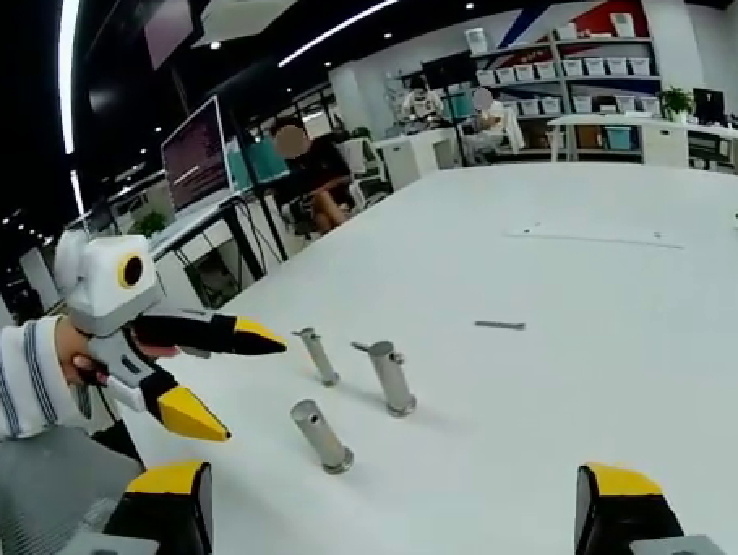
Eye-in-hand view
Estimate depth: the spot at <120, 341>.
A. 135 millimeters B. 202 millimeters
B

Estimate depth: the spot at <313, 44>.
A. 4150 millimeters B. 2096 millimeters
A

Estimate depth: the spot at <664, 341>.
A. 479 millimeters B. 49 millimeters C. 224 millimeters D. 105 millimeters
C

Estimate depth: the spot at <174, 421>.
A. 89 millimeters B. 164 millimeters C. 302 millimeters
B

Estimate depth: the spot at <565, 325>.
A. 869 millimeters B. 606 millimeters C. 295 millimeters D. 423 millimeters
C

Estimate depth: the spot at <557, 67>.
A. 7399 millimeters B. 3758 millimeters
B

